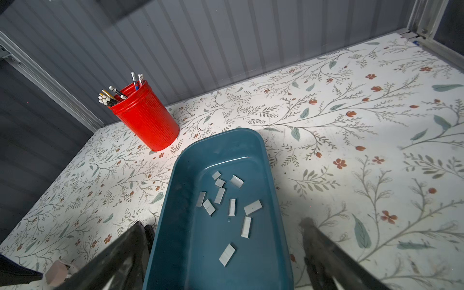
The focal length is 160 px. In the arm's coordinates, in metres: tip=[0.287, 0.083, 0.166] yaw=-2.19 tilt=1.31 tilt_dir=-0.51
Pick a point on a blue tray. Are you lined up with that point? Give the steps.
Blue tray: at (194, 236)
Spot straight below the gripper: (270, 281)
Gap right in the picture ≈ -0.110 m
Gap up in the picture ≈ 0.060 m
Picture right, in the arm's axes = (cos(yaw), sin(yaw)) = (cos(-2.19), sin(-2.19)) = (-0.580, -0.814)
Picture up, in the arm's axes = (-sin(yaw), cos(yaw)) = (0.814, -0.580)
Move = gap right × picture right + gap up × picture up = -0.110 × (-0.580, -0.814) + 0.060 × (0.814, -0.580) = (0.113, 0.055) m
New position = tip + move = (0.287, 0.083) + (0.113, 0.055) = (0.400, 0.138) m
Distance to move = √(0.113² + 0.055²) = 0.126 m
Lined up (within 0.02 m)? 0.126 ≥ 0.02, so no
